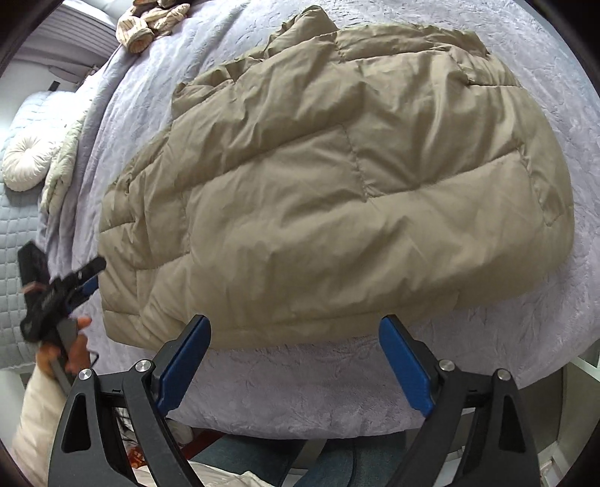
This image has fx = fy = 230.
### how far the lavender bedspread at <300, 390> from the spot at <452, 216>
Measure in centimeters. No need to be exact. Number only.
18

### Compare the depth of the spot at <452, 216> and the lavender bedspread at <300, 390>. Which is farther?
lavender bedspread at <300, 390>

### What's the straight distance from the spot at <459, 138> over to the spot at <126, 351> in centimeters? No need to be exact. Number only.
51

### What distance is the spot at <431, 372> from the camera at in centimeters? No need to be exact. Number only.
6

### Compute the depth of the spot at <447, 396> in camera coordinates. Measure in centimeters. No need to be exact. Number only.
5

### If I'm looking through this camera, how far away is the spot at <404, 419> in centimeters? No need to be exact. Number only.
15

